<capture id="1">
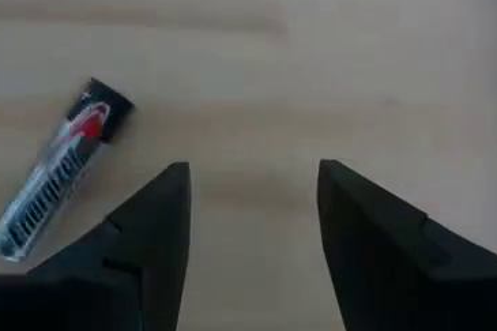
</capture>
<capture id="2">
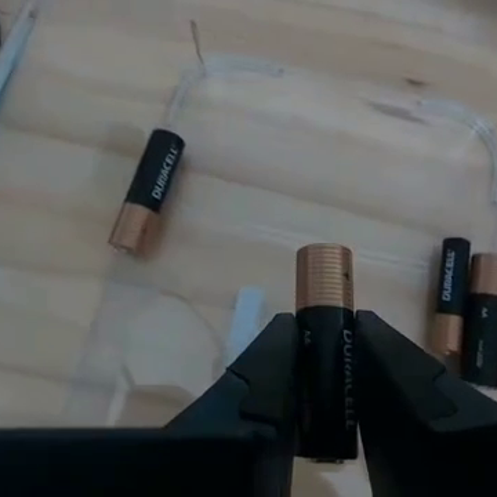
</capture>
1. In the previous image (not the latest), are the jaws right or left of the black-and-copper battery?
Right.
